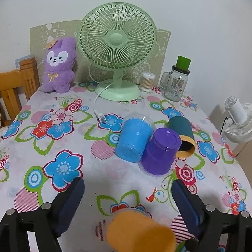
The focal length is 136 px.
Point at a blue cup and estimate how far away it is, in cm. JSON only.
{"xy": [134, 139], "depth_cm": 25.3}
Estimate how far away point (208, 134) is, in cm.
39.3
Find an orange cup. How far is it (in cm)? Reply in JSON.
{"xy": [141, 240], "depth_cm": 12.2}
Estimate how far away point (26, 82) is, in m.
0.425
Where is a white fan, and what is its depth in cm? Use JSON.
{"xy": [242, 118], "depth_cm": 54.6}
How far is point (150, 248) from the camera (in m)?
0.114
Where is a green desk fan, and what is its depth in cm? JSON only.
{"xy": [118, 48], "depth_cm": 28.8}
